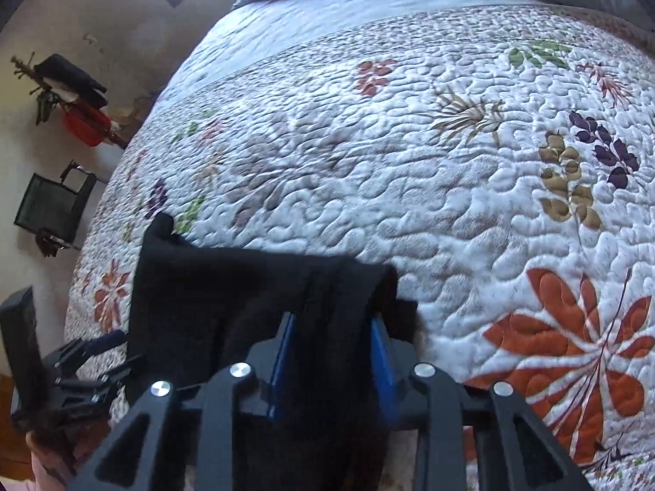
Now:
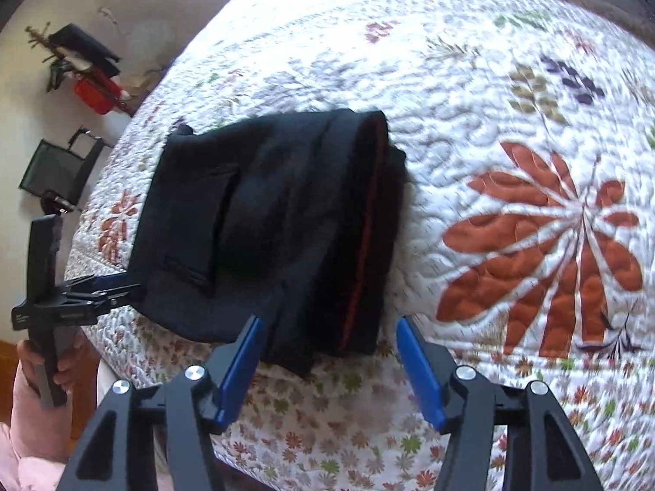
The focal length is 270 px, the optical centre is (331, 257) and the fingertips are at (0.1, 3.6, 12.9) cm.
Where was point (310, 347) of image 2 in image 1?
out of view
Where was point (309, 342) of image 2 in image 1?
out of view
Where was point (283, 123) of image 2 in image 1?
[272, 270]
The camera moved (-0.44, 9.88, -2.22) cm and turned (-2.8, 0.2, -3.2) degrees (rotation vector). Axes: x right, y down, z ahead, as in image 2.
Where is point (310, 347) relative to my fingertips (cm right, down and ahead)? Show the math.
Match in image 1: out of view, so can't triangulate
Estimated depth ≈ 14.8 cm
Right of the camera ≈ -1.2 cm
Down from the camera ≈ 5.2 cm
From the fingertips = (right, down, depth) - fingertips = (-1.2, 5.2, 14.8) - (0.1, 3.6, 12.9) = (-1.3, 1.6, 1.9) cm
Between the fingers? no
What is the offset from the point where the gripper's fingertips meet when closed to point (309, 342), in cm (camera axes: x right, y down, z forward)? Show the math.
Match in image 1: out of view, so can't triangulate
Estimated depth ≈ 14.6 cm
Right of the camera ≈ -1.3 cm
Down from the camera ≈ 4.8 cm
From the fingertips = (right, down, depth) - fingertips = (-1.3, 4.8, 14.6) - (0.1, 3.6, 12.9) = (-1.4, 1.2, 1.7) cm
Between the fingers? maybe
